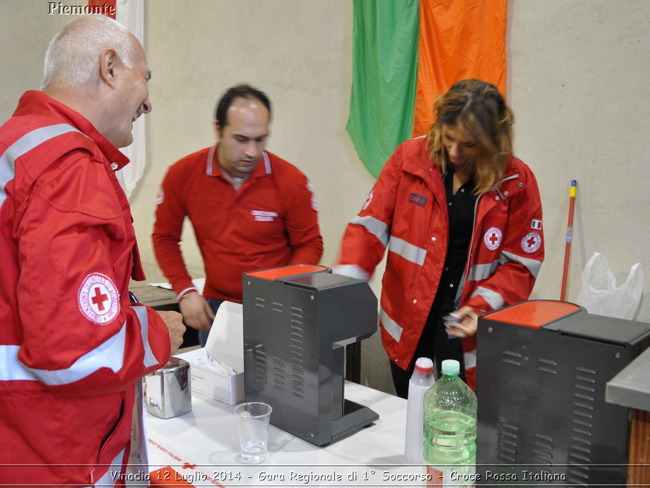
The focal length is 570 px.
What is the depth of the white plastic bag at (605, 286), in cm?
250.2
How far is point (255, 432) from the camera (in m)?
1.337
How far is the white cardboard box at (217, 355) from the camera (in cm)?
175.1
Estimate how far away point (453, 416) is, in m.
1.194
